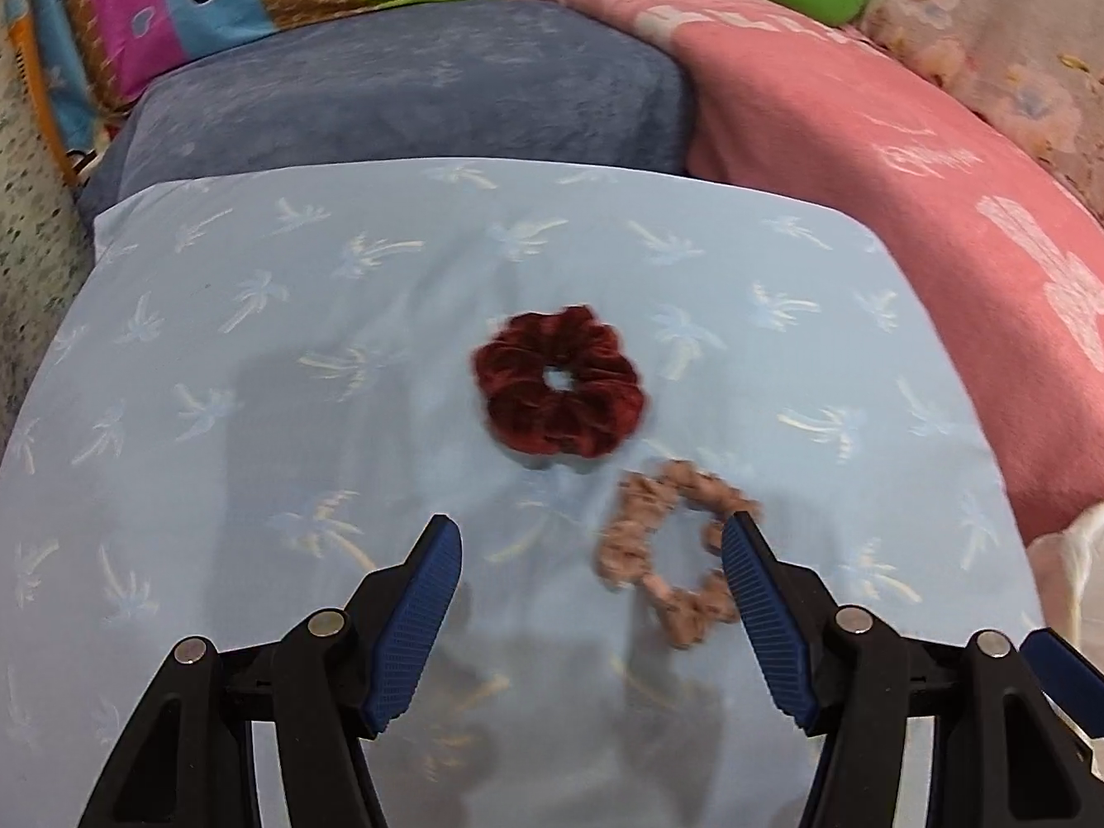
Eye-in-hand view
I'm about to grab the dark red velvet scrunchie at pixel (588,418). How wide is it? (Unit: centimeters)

6.6 centimetres

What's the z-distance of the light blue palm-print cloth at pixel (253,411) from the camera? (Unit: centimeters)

20.9 centimetres

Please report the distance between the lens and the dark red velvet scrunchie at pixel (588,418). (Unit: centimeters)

20.4 centimetres

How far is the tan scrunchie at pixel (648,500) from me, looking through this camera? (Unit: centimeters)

20.3 centimetres

